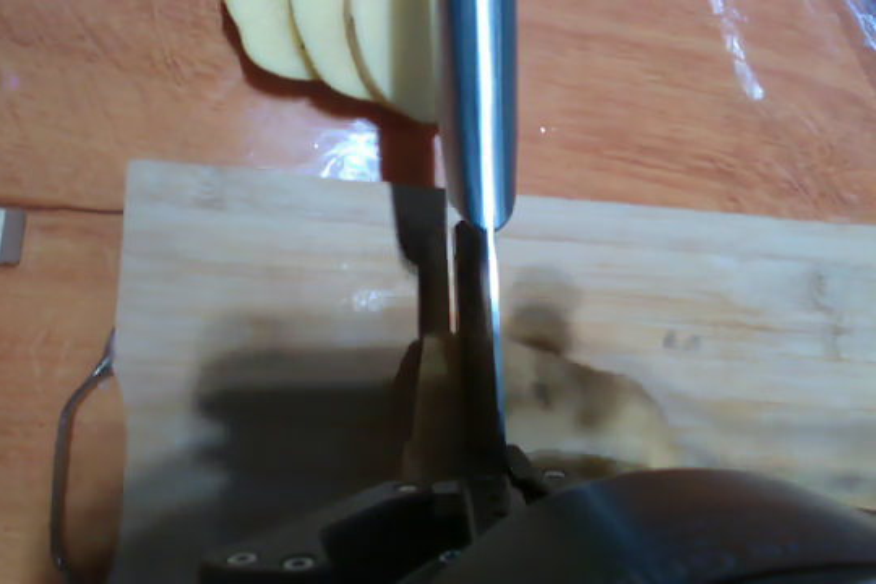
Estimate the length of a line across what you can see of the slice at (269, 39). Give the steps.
Physical size ≈ 1.9 cm
Edge pixels: (246, 49), (296, 30)
Size in pixels = √((296 − 246)² + (49 − 30)²) = 53 px
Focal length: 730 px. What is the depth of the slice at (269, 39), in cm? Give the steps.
Depth = focal length × physical size / size in pixels = 730 × 1.9 / 53 = 26.2 cm
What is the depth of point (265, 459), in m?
0.271
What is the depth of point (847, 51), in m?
0.307
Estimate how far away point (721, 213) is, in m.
0.286
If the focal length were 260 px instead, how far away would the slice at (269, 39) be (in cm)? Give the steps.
Depth = focal length × physical size / size in pixels = 260 × 1.9 / 53 = 9.3 cm
